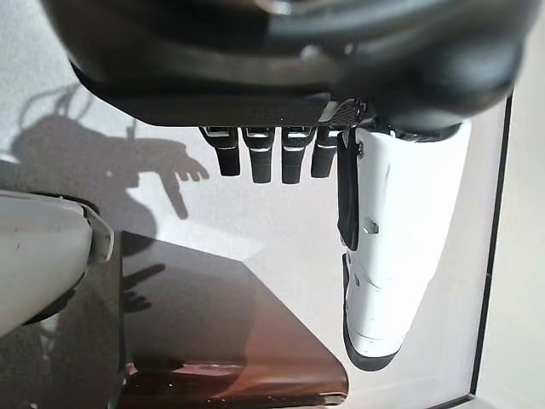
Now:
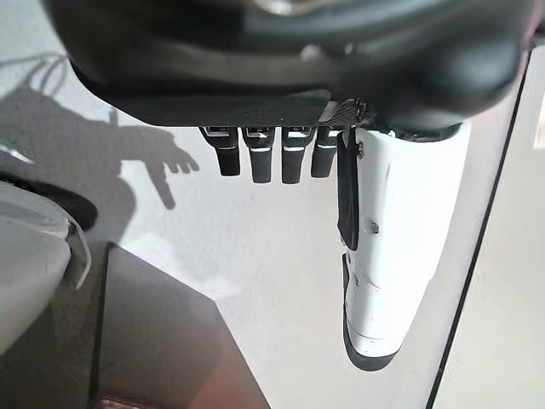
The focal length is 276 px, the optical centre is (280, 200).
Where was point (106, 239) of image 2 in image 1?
[120, 231]
